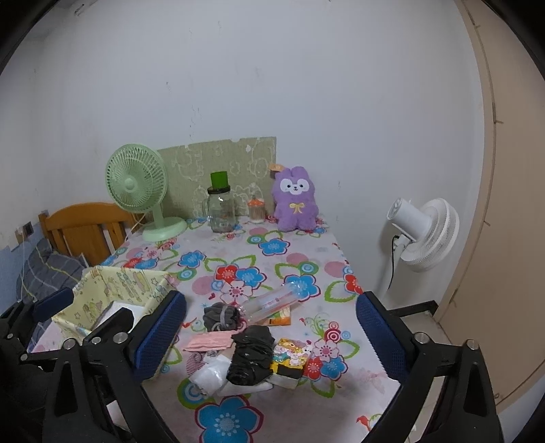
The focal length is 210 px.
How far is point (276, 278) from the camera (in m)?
0.44
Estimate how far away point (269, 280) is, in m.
0.44
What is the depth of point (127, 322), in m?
0.12
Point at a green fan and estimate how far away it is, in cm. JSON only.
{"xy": [135, 169], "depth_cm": 46.9}
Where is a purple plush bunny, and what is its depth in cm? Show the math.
Position in the image: (296, 210)
Opposite edges: (275, 201), (314, 197)
Size in pixels = √((314 − 275)² + (201 − 197)²) = 39 px
Real size ≈ 12.3 cm
Distance from the camera = focal length × real size ÷ size in pixels = 210 × 12.3 ÷ 39 = 66.2 cm
